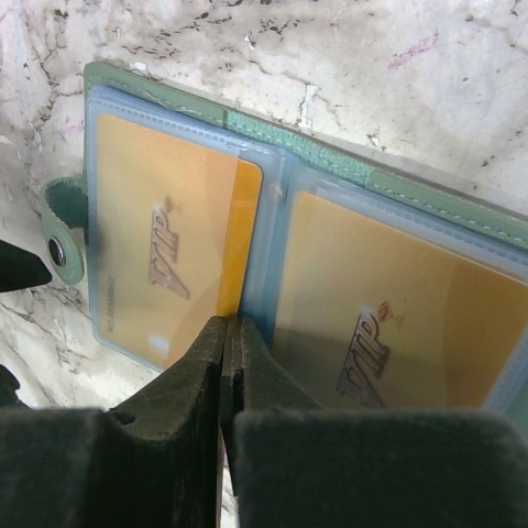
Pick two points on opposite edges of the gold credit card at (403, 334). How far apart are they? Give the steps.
True span ≈ 5.5 cm
Opposite edges: (281, 284), (499, 374)
Span in the image = √((499 - 281)² + (374 - 284)²) = 236 px
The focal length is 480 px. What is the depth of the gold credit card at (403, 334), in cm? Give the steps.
Depth = focal length · true span / span in the image = 480 · 5.5 / 236 = 11.2 cm
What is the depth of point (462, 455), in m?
0.032
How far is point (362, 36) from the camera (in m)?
0.102
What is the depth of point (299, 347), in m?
0.131
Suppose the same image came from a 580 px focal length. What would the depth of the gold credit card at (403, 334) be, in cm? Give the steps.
Depth = focal length · true span / span in the image = 580 · 5.5 / 236 = 13.5 cm
